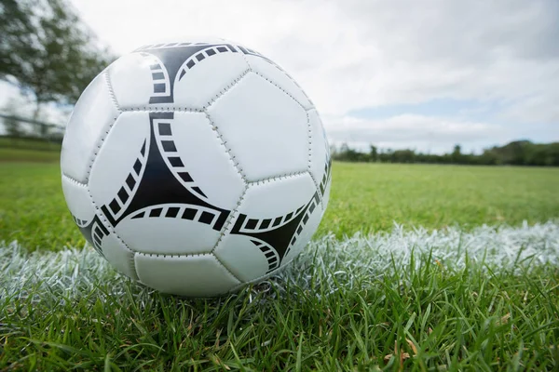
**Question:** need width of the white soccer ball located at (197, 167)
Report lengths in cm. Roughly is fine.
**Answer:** 22

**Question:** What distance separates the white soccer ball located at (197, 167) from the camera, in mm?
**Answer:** 297

